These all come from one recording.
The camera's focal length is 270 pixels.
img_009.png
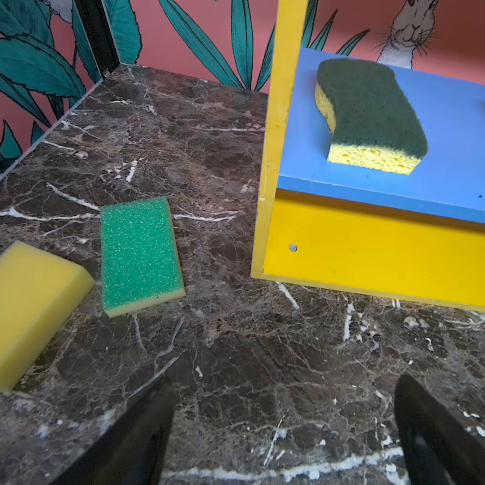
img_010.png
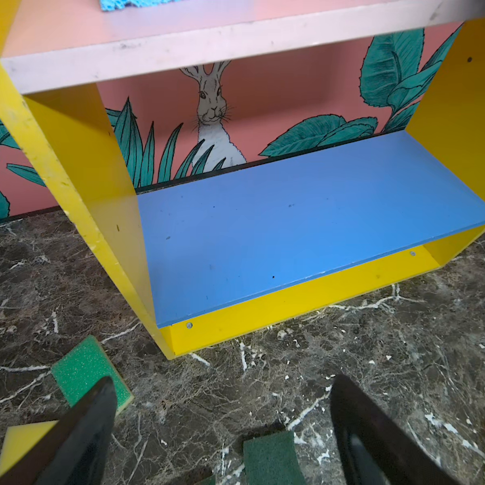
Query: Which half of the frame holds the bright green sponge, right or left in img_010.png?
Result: left
